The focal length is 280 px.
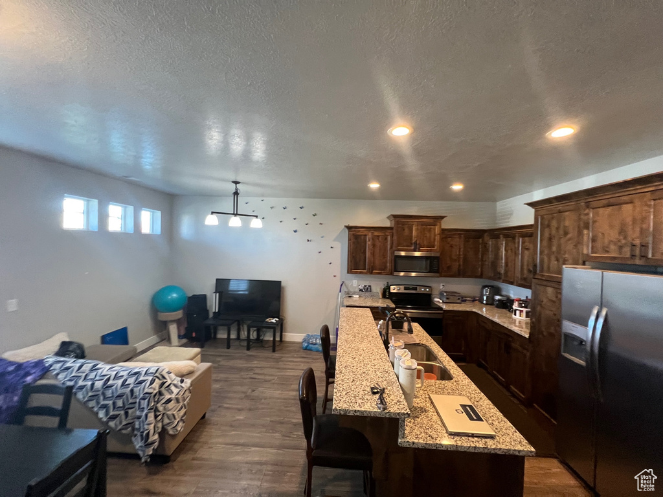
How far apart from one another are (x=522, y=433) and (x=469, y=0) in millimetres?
3512

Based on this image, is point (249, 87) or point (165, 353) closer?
point (249, 87)

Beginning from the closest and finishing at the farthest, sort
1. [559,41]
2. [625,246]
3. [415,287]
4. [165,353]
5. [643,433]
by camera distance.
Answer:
[559,41], [643,433], [625,246], [165,353], [415,287]

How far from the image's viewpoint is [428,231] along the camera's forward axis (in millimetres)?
4746

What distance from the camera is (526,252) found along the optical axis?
150 inches

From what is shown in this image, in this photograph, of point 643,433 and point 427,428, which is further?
point 643,433

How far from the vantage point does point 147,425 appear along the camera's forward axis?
7.09 ft

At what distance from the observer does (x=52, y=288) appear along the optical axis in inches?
129

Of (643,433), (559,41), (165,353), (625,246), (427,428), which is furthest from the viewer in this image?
(165,353)

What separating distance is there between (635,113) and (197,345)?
5927mm

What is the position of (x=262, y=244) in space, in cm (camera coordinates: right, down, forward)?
(-132, -7, 542)

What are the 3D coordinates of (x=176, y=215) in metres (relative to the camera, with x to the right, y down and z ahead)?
(-3.01, -0.65, 5.50)

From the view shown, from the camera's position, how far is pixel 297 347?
513cm

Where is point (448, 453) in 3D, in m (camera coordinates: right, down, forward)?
(0.59, 1.04, 1.44)

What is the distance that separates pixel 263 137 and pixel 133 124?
0.92 m

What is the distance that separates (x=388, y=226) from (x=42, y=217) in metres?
4.72

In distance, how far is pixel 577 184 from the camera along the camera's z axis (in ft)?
10.8

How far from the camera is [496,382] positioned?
3.81m

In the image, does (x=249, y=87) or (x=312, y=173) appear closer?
(x=249, y=87)

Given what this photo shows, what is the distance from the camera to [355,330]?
274 cm

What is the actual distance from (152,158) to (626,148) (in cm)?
427

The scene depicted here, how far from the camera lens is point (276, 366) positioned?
14.0ft

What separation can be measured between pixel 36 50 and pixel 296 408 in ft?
11.2
